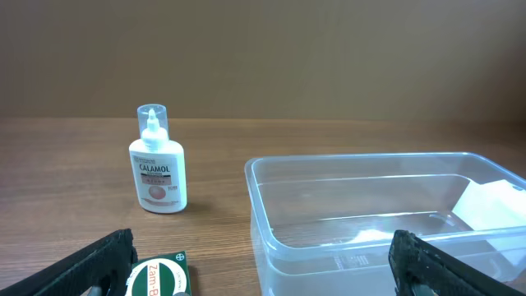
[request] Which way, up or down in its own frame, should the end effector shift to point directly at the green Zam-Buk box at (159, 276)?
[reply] down
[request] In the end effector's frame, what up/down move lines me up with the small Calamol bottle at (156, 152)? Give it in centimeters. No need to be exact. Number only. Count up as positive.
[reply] -6
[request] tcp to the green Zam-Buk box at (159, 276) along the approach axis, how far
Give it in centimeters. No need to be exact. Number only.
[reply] 9
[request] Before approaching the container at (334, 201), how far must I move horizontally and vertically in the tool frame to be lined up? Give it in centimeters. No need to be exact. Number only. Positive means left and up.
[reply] -9, -14
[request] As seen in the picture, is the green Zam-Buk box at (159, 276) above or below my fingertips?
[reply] below
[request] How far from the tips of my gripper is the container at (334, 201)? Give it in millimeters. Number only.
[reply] 272
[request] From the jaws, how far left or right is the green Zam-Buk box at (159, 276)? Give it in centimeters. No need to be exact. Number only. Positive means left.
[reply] +9
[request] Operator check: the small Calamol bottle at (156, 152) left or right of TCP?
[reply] left
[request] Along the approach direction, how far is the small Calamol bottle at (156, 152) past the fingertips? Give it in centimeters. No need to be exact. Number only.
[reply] 19
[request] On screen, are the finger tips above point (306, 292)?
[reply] yes
